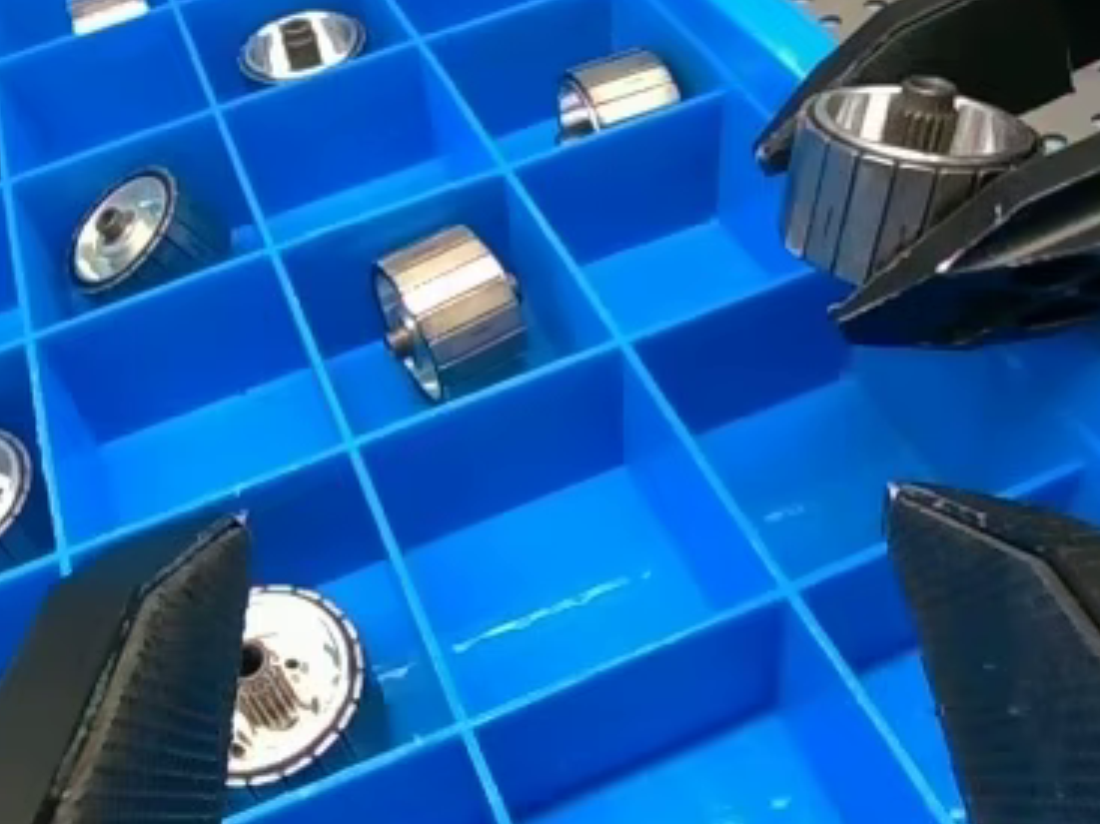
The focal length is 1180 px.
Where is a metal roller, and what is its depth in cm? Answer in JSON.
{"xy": [885, 157], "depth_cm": 16.0}
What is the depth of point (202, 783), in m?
0.089
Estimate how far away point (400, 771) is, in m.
0.169
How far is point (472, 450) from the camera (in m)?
0.216
